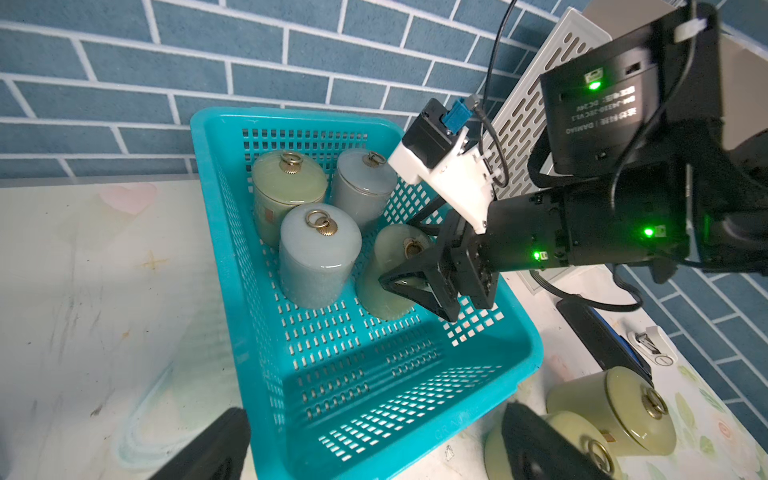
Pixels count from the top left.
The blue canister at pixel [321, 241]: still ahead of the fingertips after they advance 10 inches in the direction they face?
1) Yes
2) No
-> 2) No
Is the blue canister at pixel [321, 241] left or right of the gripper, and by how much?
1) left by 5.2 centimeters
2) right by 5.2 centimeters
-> 1) left by 5.2 centimeters
